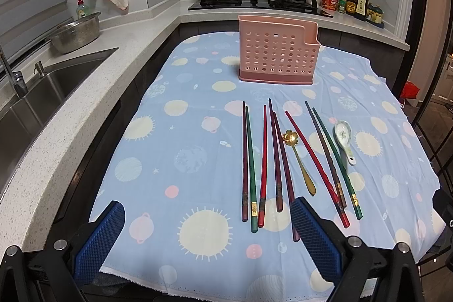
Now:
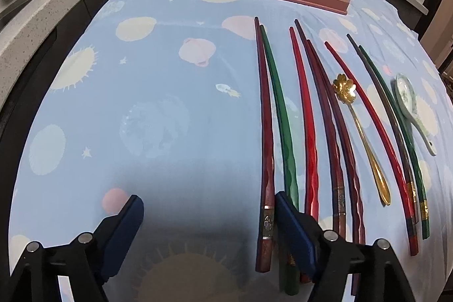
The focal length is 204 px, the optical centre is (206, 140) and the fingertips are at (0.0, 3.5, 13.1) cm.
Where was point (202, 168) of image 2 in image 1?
[212, 177]
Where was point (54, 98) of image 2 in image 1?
[130, 144]
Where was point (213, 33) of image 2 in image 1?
[219, 113]
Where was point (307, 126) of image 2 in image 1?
[263, 159]
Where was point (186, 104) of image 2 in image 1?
[205, 150]
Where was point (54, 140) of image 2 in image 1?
[133, 164]
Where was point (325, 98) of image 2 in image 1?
[276, 144]
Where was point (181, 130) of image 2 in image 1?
[203, 162]
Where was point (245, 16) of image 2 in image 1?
[237, 101]
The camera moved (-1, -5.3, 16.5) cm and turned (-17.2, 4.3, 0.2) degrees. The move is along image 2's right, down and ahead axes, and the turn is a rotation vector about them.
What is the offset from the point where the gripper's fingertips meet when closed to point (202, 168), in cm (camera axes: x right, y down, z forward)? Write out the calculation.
In image 1: (212, 177)
Lens distortion: small
Corrected for the turn = (212, 177) rotated by (17.2, -4.3, -0.2) degrees = (197, 115)
Shift in y = 115 - 168 = -53 px
Pixels from centre = 115 - 140 = -25 px
Depth = (focal length * move down - pixels from centre * move ahead) / shift = (204 * (-5.3) - (-25) * 16.5) / (-53) = (-1081.2 - (-412.5)) / (-53) = -668.7 / (-53) = 12.6 cm
Right of the camera = (x - centre x) * depth / focal length = (202 - 206) * 12.6 / 204 = -0.2 cm
Down from the camera = (y - centre y) * depth / focal length = (168 - 140) * 12.6 / 204 = 1.7 cm
Offset = (right, down, depth) - fingertips = (-0.2, 1.7, 12.6) - (0.0, 3.5, 13.1) = (-0.2, -1.8, -0.5) cm
Between the fingers? maybe
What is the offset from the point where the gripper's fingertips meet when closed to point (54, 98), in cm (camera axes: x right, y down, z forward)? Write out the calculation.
In image 1: (130, 144)
Lens distortion: too large to triangulate
Estimated depth ~ 16.2 cm
Right of the camera ~ -15.4 cm
Down from the camera ~ -4.2 cm
Offset = (right, down, depth) - fingertips = (-15.4, -4.2, 16.2) - (0.0, 3.5, 13.1) = (-15.4, -7.7, 3.1) cm
Between the fingers? no
